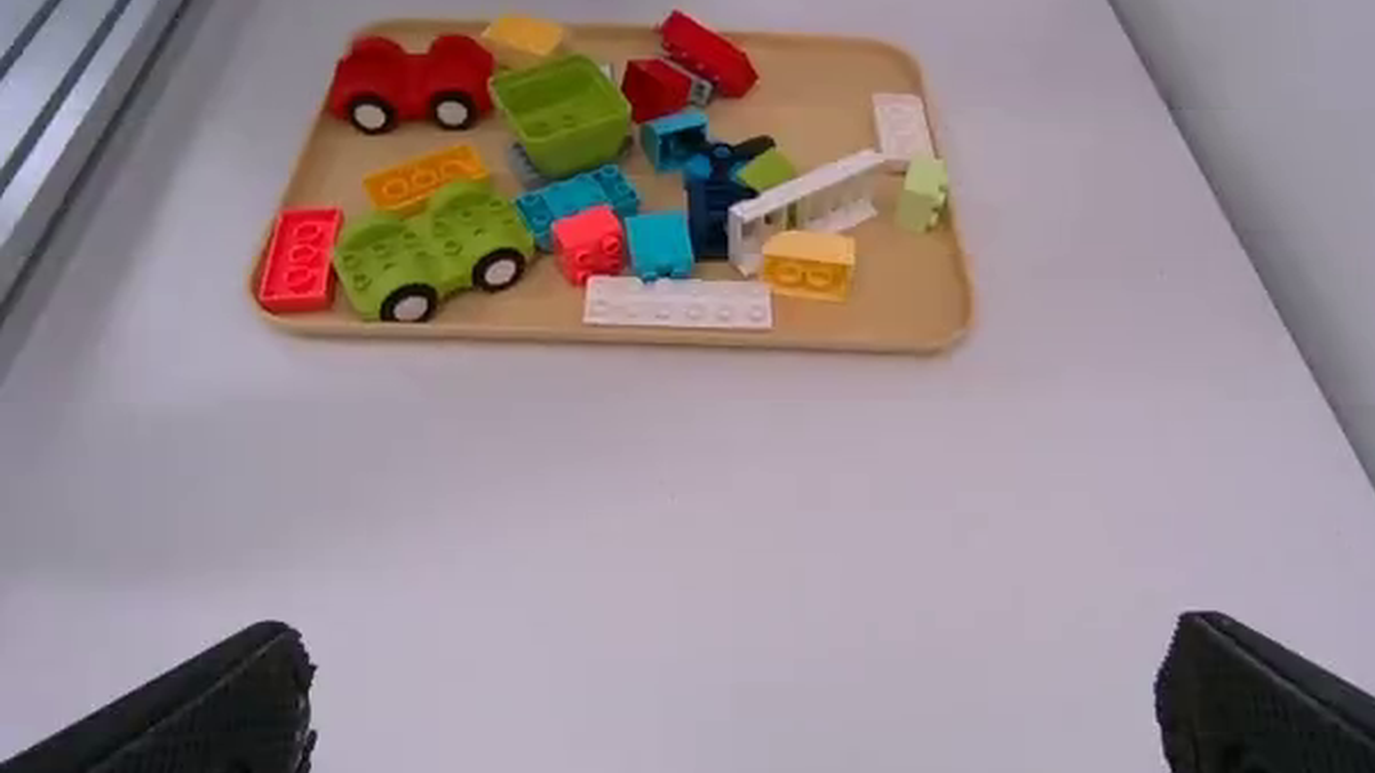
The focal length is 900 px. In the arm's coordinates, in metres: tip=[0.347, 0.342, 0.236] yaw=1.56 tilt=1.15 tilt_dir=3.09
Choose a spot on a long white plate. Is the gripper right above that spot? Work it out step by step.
Long white plate: at (676, 305)
Spot straight below the gripper: below the picture
Error right in the picture: about -0.013 m
Error up in the picture: about 0.276 m
Picture right, in the arm's axes = (cos(yaw), sin(yaw)) = (cos(1.56), sin(1.56)) = (0.011, 1.000)
Picture up, in the arm's axes = (-sin(yaw), cos(yaw)) = (-1.000, 0.011)
Move = error right * picture right + error up * picture up = -0.013 * (0.011, 1.000) + 0.276 * (-1.000, 0.011) = (-0.276, -0.010) m
New position = tip + move = (0.347, 0.342) + (-0.276, -0.010) = (0.071, 0.332) m
Length of the move = sqrt((-0.276)^2 + (-0.010)^2) = 0.276 m
Lined up (within 0.02 m)? 0.276 >= 0.02, so no
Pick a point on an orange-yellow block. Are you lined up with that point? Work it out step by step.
Orange-yellow block: at (811, 264)
Spot straight below the gripper: below the picture
Error right in the picture: about 0.057 m
Error up in the picture: about 0.298 m
Picture right, in the arm's axes = (cos(yaw), sin(yaw)) = (cos(1.56), sin(1.56)) = (0.011, 1.000)
Picture up, in the arm's axes = (-sin(yaw), cos(yaw)) = (-1.000, 0.011)
Move = error right * picture right + error up * picture up = 0.057 * (0.011, 1.000) + 0.298 * (-1.000, 0.011) = (-0.297, 0.060) m
New position = tip + move = (0.347, 0.342) + (-0.297, 0.060) = (0.050, 0.402) m
Length of the move = sqrt((-0.297)^2 + 0.060^2) = 0.303 m
Lined up (within 0.02 m)? 0.303 >= 0.02, so no
